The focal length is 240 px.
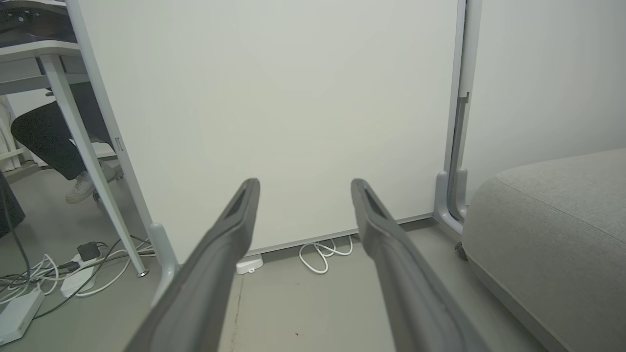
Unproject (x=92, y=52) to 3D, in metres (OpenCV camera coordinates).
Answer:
(-0.524, -0.276, 0.543)

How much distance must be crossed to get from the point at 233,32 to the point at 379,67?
40.0 centimetres

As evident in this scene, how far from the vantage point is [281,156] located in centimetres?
71.4

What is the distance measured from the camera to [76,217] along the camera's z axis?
137.1cm

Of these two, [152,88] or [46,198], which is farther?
[46,198]

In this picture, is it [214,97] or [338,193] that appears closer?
[214,97]

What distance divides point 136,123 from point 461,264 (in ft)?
3.41

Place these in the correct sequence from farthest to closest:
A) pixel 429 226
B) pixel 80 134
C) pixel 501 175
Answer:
pixel 429 226
pixel 80 134
pixel 501 175

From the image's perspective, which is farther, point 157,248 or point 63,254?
point 63,254

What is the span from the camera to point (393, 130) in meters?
0.75

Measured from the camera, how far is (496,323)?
563mm

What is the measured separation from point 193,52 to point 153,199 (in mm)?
430

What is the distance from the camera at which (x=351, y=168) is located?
2.524 ft

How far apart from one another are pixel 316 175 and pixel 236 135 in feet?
0.88

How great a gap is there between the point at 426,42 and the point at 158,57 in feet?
2.35

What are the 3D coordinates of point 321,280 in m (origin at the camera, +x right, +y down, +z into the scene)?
(0.028, 0.356, 0.752)

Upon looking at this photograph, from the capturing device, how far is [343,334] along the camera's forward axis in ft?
1.93

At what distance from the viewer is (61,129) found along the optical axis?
126.7cm

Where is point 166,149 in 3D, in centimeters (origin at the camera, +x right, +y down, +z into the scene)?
(-40.1, -5.3, 64.8)

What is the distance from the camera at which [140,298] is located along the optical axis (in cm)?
75.9

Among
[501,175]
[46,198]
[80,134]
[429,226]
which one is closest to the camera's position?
[501,175]

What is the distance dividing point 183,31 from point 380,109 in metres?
0.56

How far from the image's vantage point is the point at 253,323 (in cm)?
64.0
